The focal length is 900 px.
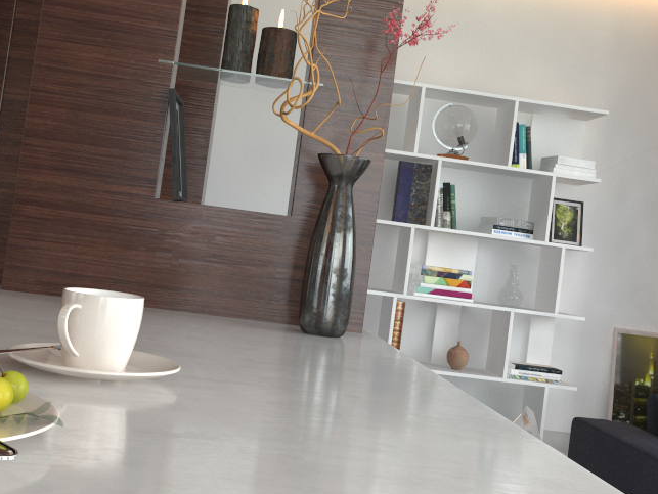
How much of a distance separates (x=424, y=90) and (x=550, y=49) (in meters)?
0.89

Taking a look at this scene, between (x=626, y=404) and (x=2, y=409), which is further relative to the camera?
(x=626, y=404)

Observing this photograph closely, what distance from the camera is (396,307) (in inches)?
183

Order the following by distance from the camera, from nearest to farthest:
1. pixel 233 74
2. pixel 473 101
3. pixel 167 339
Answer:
1. pixel 167 339
2. pixel 233 74
3. pixel 473 101

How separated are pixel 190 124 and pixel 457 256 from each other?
87.9 inches

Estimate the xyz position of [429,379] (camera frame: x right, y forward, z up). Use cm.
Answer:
(14, 128, -18)

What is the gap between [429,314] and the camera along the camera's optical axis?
4.91 meters

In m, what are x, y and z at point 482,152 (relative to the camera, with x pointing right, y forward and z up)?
(0.84, 4.93, 0.52)

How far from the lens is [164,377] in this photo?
3.26 ft

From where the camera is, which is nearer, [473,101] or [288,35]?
[288,35]

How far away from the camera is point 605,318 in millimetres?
5032

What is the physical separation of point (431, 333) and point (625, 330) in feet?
3.55

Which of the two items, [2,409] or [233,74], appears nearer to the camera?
[2,409]

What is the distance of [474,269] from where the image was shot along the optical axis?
4902 mm

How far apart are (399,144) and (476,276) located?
0.83 meters

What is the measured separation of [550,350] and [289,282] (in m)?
3.40

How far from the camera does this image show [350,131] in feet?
5.62

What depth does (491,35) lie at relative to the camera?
493 cm

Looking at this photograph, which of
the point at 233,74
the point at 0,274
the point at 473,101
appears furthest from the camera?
the point at 473,101

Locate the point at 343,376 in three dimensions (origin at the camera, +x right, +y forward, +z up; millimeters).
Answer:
(18, 1190, -169)

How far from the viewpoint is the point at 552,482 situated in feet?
2.44

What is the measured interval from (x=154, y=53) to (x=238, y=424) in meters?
1.18

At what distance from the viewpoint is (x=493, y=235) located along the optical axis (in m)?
4.63
